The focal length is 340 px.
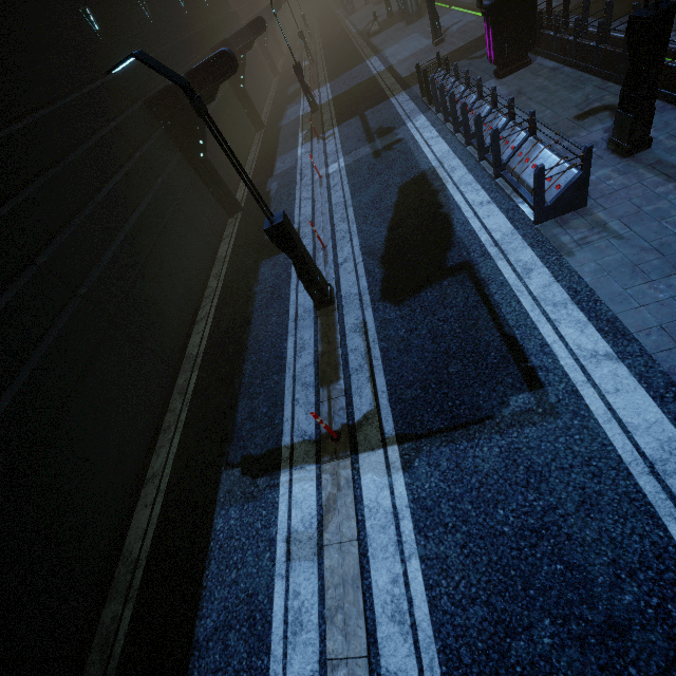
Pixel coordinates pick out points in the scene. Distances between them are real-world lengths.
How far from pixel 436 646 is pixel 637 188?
8.68 m

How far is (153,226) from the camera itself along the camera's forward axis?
10438 millimetres

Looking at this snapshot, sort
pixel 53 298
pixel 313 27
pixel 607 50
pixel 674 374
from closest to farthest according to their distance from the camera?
pixel 674 374
pixel 53 298
pixel 607 50
pixel 313 27

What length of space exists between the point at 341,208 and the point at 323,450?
8427 millimetres

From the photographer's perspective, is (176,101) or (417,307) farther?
(176,101)

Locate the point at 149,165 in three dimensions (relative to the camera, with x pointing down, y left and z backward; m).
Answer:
(-5.78, 6.31, -11.30)

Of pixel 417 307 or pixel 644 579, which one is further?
pixel 417 307

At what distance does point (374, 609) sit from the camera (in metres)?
4.40

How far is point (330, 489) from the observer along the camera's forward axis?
559cm

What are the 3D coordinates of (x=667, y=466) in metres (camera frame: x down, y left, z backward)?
(1.54, -3.94, -4.05)

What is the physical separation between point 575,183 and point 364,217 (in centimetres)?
549

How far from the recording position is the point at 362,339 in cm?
738

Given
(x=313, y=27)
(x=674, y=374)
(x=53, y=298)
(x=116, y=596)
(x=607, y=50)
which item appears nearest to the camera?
(x=674, y=374)

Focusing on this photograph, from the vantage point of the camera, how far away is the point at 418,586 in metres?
4.33

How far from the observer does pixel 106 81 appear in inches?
416

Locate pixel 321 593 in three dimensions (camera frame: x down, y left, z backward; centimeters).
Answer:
(360, 23, -477)

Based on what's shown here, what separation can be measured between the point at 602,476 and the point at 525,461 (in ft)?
2.78

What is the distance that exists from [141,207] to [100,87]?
3.85 metres

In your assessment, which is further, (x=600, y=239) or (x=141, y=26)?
(x=141, y=26)

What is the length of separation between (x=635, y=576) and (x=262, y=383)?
6665 millimetres

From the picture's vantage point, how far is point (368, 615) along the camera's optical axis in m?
4.39

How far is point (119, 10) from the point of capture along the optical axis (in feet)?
42.7

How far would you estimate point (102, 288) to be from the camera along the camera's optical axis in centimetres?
804
